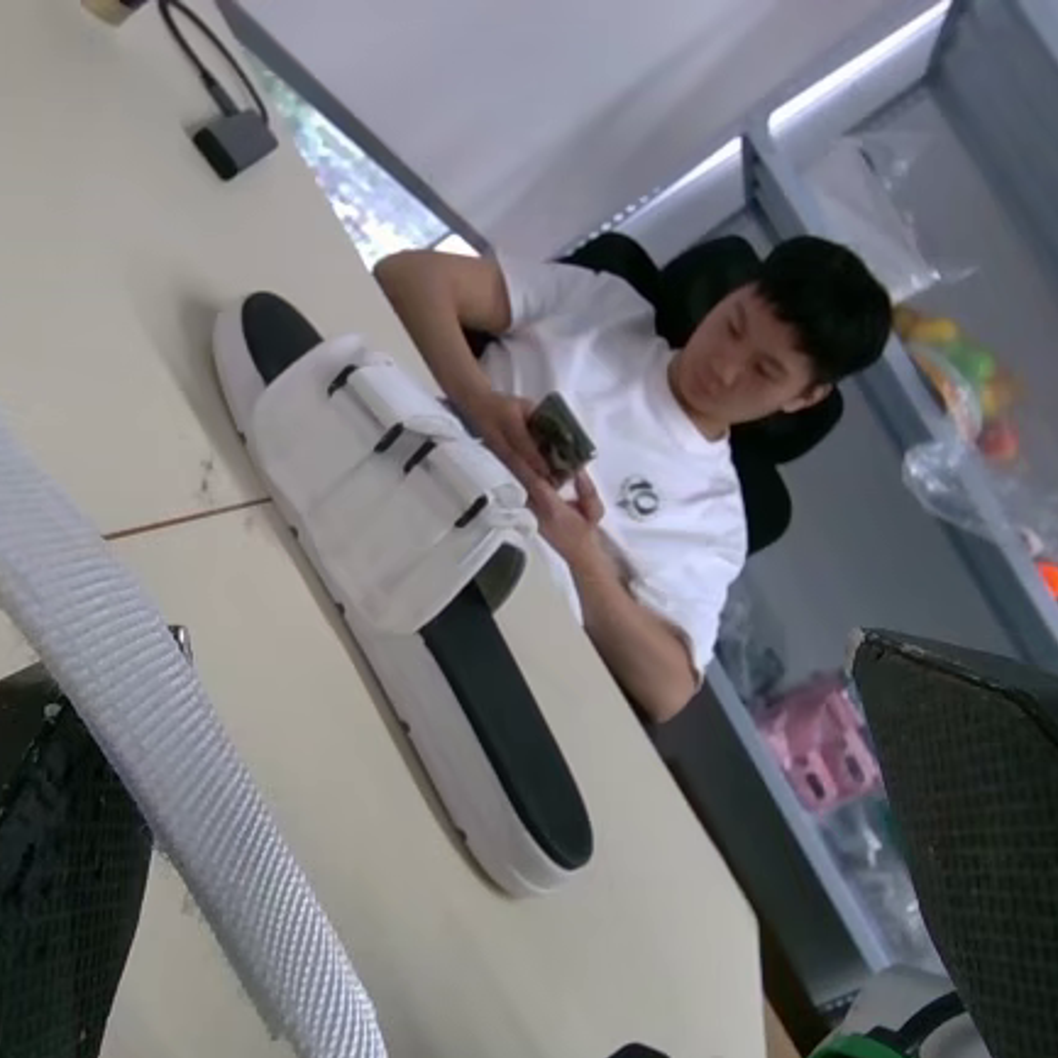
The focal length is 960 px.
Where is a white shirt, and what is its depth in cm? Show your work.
Pixel: (582, 340)
Opposite edges: (515, 261), (729, 579)
Span in the image = √((729 − 515)² + (579 − 261)²) = 383 px
Real span ≈ 48.4 cm
Distance = focal length × real span / span in the image = 960 × 48.4 / 383 = 121.3 cm
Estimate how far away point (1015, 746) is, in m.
0.072
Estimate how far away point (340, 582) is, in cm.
34.6
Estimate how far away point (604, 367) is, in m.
1.162
